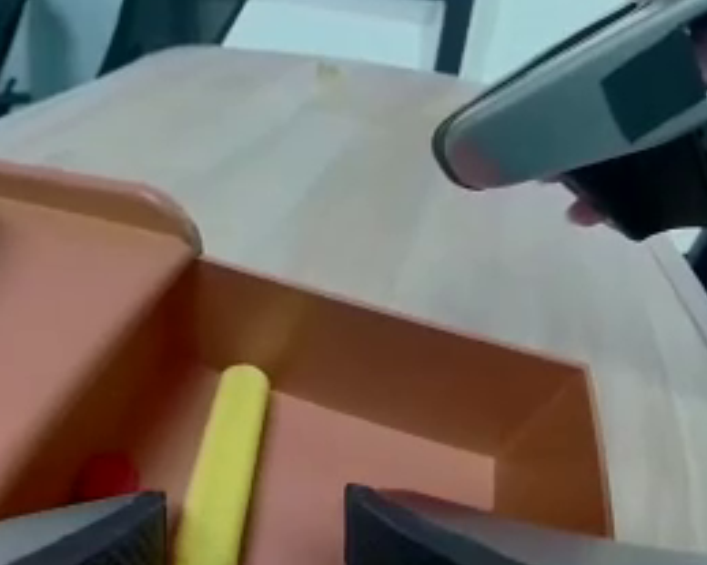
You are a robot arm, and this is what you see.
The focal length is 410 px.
depth to the handle at (222, 492): 5in
nearer of the spot at (525, 195) and the spot at (320, 94): the spot at (525, 195)
the handle at (222, 492) distance from the spot at (525, 195): 12in
real distance the spot at (320, 94) to the spot at (473, 50): 34in
the spot at (473, 50) depth value: 44in
